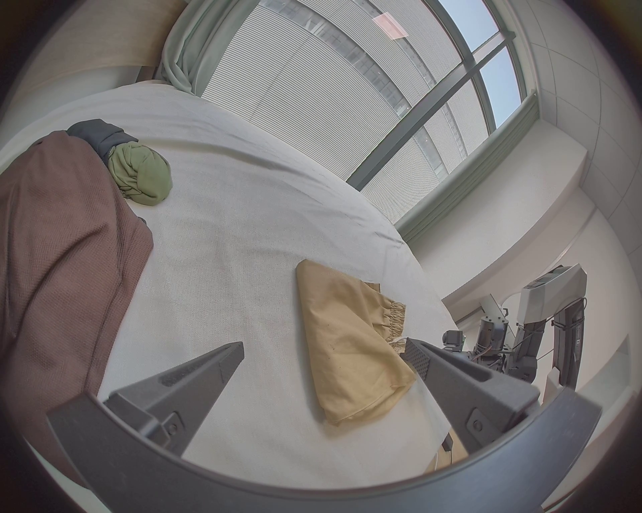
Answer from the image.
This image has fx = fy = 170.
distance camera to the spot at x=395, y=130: 1128 millimetres.
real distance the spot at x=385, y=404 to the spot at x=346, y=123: 1466 millimetres.
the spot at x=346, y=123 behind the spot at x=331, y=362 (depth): 873 millimetres.
